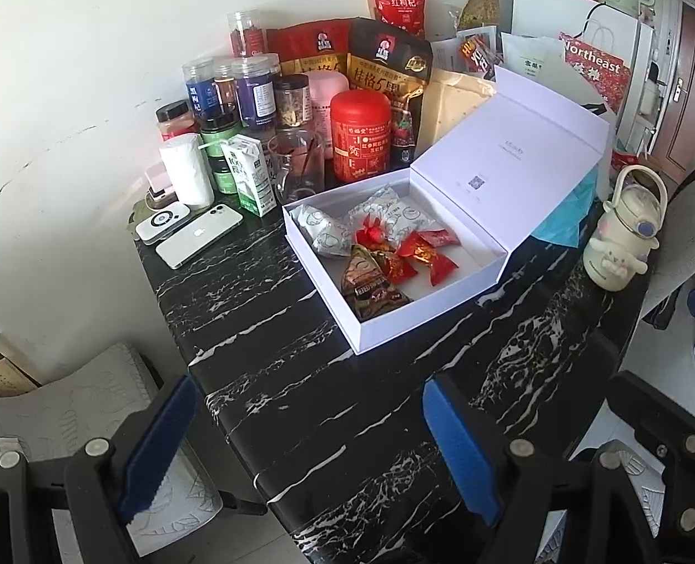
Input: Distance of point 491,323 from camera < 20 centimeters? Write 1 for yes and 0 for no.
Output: 0
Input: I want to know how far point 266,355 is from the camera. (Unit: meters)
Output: 0.376 meters.
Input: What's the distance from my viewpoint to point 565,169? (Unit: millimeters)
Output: 388 millimeters.
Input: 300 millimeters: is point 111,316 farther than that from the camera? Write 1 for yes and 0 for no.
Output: 1
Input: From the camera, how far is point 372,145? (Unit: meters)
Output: 0.524 meters.
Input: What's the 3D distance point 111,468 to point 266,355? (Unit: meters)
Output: 0.323 meters.
